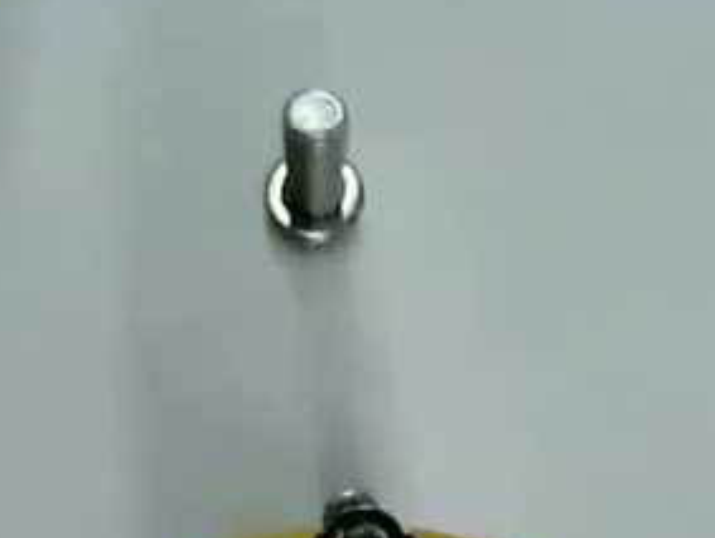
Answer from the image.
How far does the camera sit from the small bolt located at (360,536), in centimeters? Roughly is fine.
Approximately 12 centimeters
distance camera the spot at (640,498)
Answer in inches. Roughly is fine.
Approximately 7 inches
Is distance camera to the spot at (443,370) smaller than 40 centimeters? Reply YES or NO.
YES
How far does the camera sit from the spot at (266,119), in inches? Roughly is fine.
Approximately 9 inches
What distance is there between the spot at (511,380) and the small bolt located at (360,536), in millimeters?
Approximately 93 millimeters
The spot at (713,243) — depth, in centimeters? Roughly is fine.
Approximately 22 centimeters
